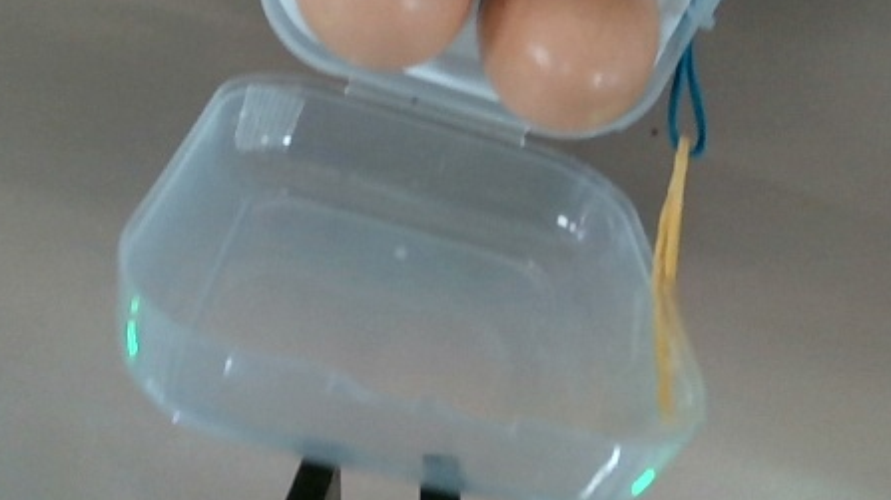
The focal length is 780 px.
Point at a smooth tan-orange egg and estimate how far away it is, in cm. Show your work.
Pixel: (569, 20)
Edge pixels: (483, 1), (648, 76)
Apparent size = √((648 - 483)² + (76 - 1)²) = 181 px
Actual size ≈ 4.2 cm
Depth = focal length · actual size / apparent size = 780 · 4.2 / 181 = 18.1 cm
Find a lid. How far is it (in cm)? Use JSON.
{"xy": [365, 281], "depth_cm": 18.3}
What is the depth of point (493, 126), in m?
0.203
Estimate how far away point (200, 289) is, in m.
0.161
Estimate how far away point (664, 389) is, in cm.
15.2
